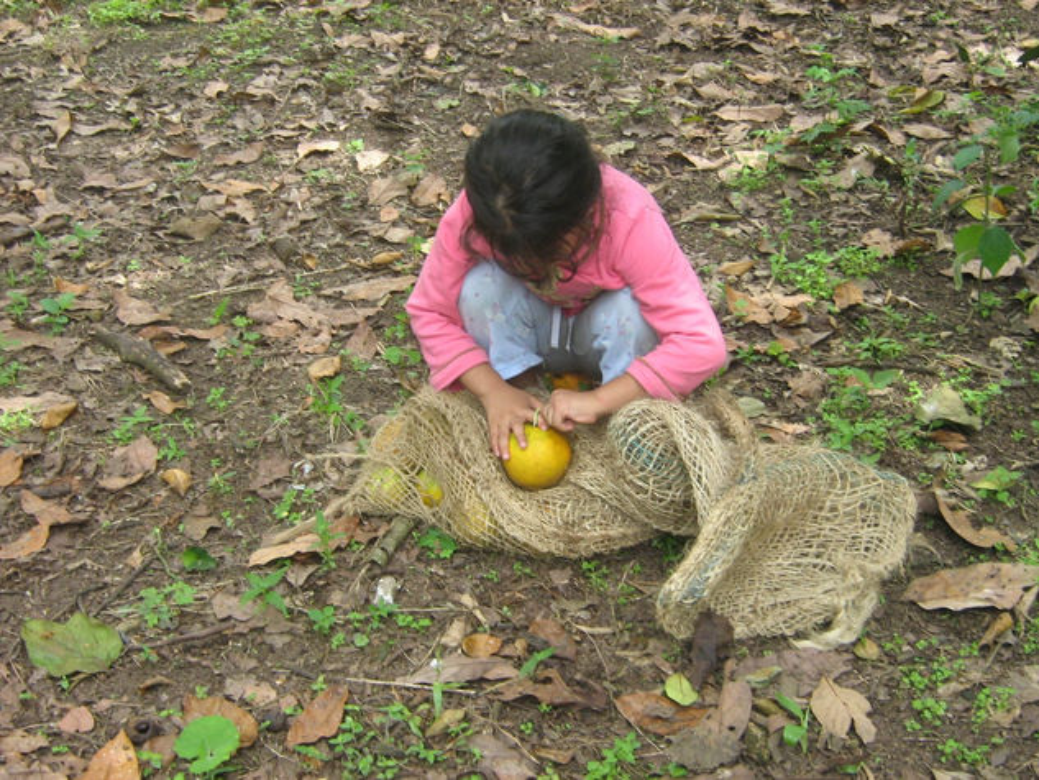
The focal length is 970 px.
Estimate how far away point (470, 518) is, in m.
2.705
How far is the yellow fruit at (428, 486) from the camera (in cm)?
281.6
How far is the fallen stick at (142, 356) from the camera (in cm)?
342.4
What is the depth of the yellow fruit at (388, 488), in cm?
283.2
